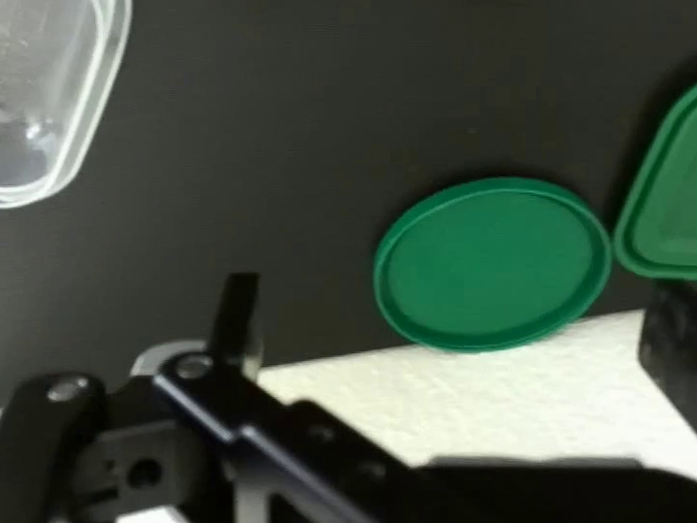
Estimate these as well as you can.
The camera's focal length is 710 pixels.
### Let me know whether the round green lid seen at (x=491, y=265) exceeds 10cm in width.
Nope.

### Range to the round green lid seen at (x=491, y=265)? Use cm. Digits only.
27.1

